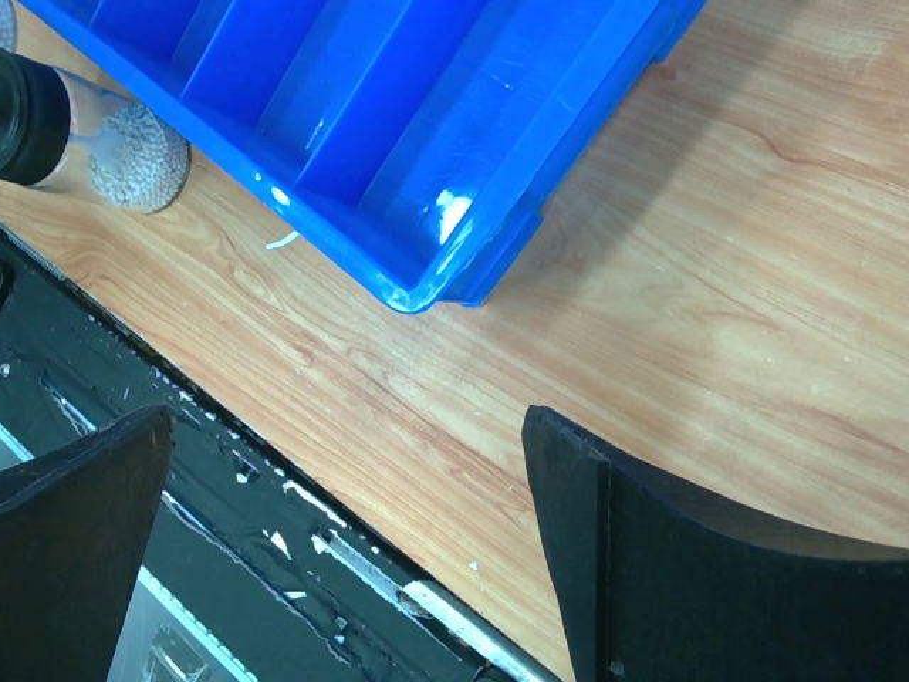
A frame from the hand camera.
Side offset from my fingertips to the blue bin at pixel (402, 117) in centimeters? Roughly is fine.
2 cm to the right
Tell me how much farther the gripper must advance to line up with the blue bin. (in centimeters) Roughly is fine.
20 cm
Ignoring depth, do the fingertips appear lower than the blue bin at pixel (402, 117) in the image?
yes
